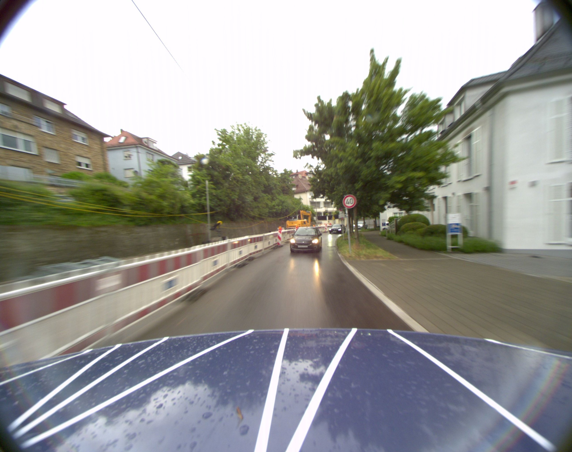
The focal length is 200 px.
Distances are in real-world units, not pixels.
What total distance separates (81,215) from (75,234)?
1.20 metres

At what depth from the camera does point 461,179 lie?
448 inches

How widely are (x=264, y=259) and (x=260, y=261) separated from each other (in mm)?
757

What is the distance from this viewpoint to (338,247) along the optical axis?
12471 mm

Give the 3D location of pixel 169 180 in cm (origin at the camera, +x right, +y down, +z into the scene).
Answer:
(-825, -333, 1406)

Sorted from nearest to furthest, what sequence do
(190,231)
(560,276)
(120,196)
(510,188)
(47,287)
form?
(560,276) → (47,287) → (510,188) → (120,196) → (190,231)

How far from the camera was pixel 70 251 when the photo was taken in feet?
29.3

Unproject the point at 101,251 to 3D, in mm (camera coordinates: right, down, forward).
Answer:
(-9432, 1163, 10220)

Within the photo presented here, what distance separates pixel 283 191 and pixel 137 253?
35.7 metres

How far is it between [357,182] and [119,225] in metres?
13.2

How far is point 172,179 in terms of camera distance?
15.4 metres

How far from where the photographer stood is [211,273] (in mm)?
5551

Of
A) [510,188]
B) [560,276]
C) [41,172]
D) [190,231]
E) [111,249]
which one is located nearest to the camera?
[560,276]

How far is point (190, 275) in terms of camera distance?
4353 millimetres

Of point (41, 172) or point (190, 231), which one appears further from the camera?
point (41, 172)

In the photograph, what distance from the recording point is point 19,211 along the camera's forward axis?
769 cm

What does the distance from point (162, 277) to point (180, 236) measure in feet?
45.9

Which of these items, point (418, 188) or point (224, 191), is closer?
point (418, 188)

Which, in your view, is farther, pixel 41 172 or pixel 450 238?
pixel 41 172

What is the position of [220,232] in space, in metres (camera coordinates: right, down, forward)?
(-6.17, 0.42, 18.53)

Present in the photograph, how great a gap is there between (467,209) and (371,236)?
10729 mm

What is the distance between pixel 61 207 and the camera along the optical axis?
916cm

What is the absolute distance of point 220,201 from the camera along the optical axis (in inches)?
824
